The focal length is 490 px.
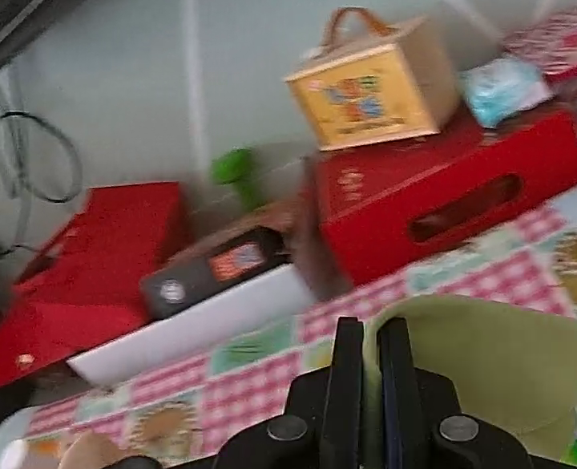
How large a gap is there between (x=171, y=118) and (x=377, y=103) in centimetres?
37.7

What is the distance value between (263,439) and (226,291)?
1.743 feet

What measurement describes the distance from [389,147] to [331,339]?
12.08 inches

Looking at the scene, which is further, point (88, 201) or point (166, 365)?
point (88, 201)

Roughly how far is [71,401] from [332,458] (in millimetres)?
698

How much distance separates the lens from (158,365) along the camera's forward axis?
2.172ft

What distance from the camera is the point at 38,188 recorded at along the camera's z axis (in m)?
0.907

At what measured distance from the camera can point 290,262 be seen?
0.584 meters

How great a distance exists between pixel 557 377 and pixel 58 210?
966mm

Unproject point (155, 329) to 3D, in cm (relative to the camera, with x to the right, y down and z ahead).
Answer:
(-18.1, 12.8, 63.8)

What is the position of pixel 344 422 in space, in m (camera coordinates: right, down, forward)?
(0.010, 0.035, 0.088)

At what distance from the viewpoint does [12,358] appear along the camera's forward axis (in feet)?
2.619

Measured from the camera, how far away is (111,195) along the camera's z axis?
2.792 ft

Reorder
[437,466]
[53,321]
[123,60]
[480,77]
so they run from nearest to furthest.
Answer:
[437,466] < [480,77] < [53,321] < [123,60]

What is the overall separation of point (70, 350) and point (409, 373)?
2.407ft

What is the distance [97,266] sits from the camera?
70.2cm

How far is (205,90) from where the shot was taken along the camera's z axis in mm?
792

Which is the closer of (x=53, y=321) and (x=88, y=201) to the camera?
(x=53, y=321)

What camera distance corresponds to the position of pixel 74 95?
2.658 feet

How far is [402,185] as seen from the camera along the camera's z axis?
56.7 centimetres

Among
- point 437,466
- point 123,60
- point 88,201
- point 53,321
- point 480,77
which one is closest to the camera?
point 437,466

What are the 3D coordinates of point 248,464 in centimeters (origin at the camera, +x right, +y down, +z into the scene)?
(-0.8, 3.7, 7.4)
